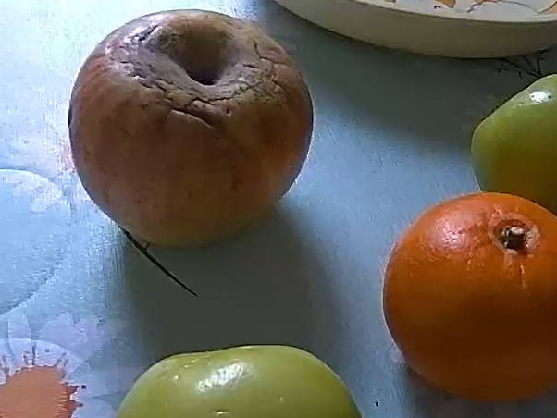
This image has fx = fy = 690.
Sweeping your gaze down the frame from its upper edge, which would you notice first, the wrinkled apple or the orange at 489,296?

the wrinkled apple

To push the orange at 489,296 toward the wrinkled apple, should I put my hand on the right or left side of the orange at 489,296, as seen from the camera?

right

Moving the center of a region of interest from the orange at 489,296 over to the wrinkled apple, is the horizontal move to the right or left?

left

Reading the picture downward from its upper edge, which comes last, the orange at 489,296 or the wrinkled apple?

the orange

